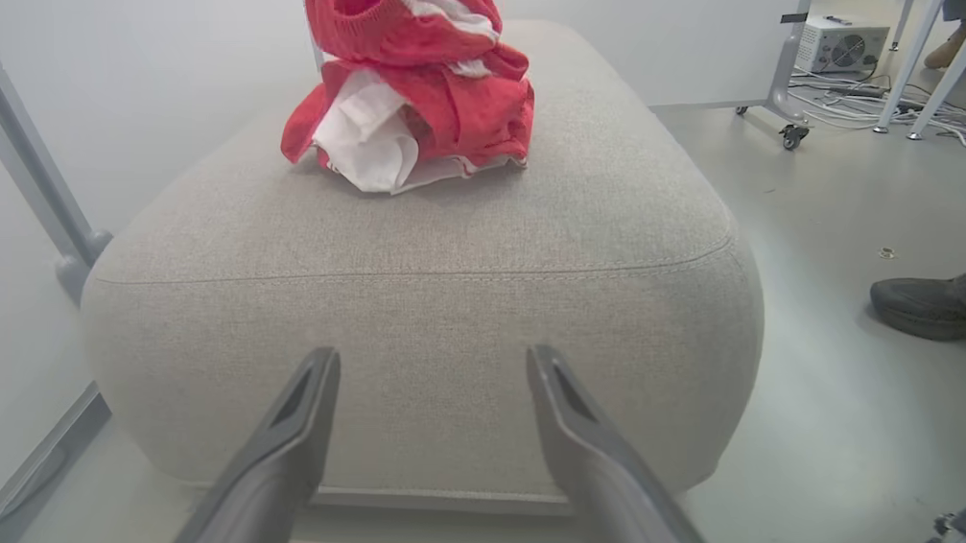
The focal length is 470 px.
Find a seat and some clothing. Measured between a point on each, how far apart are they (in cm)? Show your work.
Seat: pixel (421, 277), depth ≈ 32.0 cm
Clothing: pixel (413, 85), depth ≈ 30.5 cm
Difference in the image plane ≈ 12.4 cm
Depth difference = 32.0 - 30.5 = 1.5 cm
Distance = sqrt(difference in the image plane^2 + depth difference^2) = sqrt(12.4^2 + 1.5^2) = 12.5 cm
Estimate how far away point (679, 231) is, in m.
0.318
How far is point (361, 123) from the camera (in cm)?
32.4
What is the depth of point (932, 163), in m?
1.110
